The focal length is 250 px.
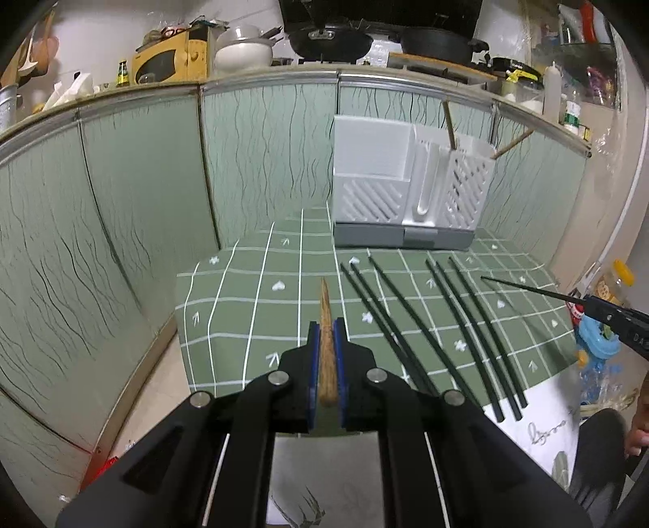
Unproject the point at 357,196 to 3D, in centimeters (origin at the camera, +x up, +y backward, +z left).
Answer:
(9.7, -32.5, -4.6)

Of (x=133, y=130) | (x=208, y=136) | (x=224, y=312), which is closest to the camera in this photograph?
(x=224, y=312)

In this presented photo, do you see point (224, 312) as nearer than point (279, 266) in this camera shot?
Yes

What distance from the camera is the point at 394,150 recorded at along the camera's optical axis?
295 mm

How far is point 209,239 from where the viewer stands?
34.71 inches

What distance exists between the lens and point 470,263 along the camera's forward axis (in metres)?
0.349

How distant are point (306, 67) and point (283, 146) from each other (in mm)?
251

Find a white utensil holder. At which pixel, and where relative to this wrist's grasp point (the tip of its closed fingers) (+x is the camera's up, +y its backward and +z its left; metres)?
(410,191), offset (0.143, -0.191, -0.120)

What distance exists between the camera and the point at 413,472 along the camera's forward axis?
0.133 ft

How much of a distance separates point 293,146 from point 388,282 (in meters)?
0.553

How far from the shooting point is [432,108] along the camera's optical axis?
52.5 centimetres

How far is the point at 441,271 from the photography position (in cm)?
32.4

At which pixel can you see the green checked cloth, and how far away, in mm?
[252,309], 262 mm

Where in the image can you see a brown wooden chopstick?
(325, 313)

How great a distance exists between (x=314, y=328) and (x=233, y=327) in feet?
0.515

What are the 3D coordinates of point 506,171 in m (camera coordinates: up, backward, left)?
(0.289, -0.553, -0.539)

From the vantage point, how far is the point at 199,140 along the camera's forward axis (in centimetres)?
68.0

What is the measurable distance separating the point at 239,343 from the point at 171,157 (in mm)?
646

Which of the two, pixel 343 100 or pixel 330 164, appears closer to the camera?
pixel 343 100

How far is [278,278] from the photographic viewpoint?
30.6 cm
